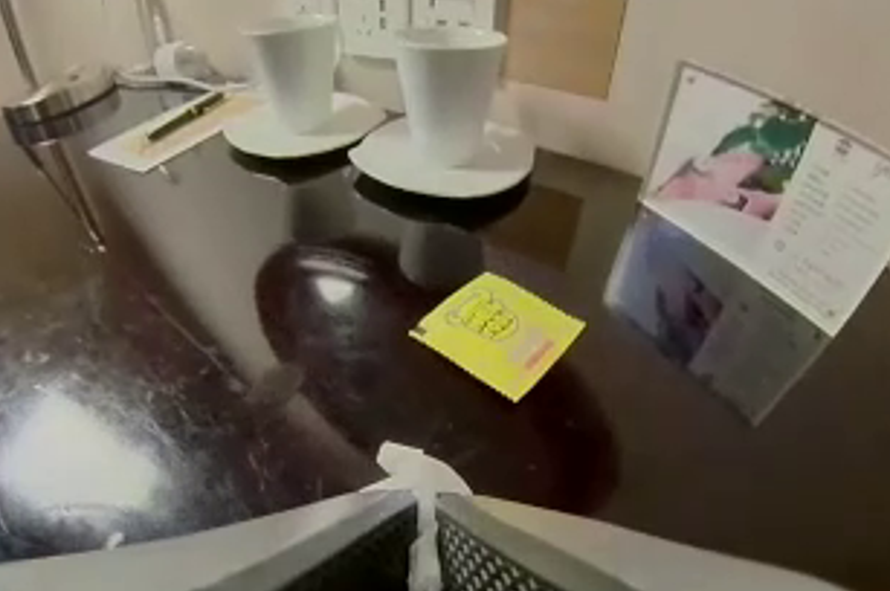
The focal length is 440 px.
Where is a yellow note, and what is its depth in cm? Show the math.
Position in the image: (500, 337)
Edges: (446, 296), (551, 364)
Apparent size = sqrt((551 - 446)^2 + (364 - 296)^2) = 125 px
Real size: about 6.5 cm
Depth = focal length * real size / apparent size = 440 * 6.5 / 125 = 22.9 cm
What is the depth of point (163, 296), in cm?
23.1
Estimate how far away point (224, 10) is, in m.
0.514
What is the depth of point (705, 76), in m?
0.245
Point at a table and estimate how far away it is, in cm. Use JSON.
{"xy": [82, 389], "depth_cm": 18.0}
